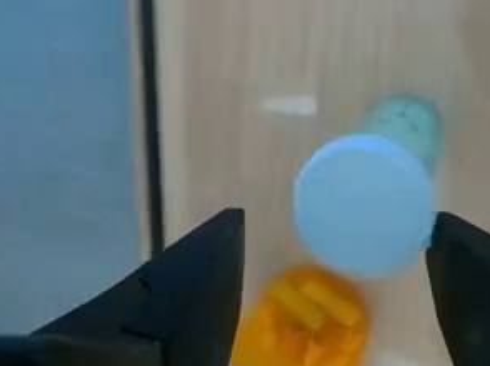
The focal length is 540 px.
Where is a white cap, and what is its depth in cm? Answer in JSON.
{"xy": [364, 195], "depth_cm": 9.6}
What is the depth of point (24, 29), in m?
1.283
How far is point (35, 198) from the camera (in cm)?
141.0
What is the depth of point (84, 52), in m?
1.246
